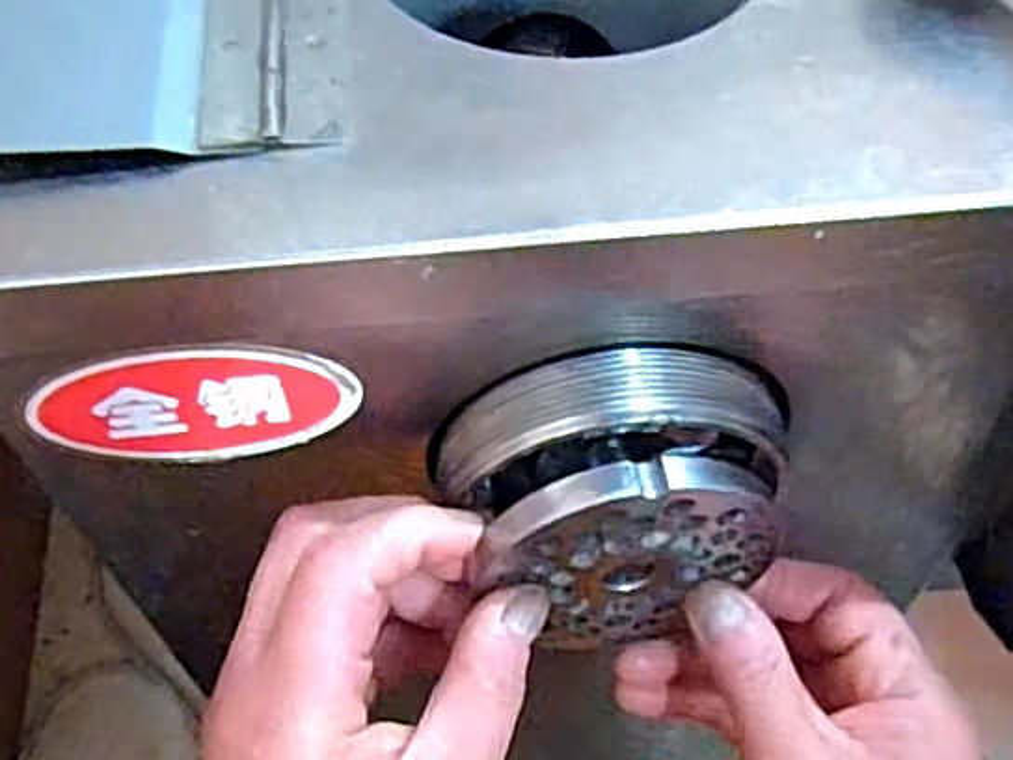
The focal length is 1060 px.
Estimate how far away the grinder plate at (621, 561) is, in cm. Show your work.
Opposite edges: (468, 577), (773, 513)
Physical size ≈ 8.0 cm
Apparent size = √((773 - 468)² + (577 - 513)²) = 312 px
Depth = focal length × physical size / apparent size = 1060 × 8.0 / 312 = 27.2 cm
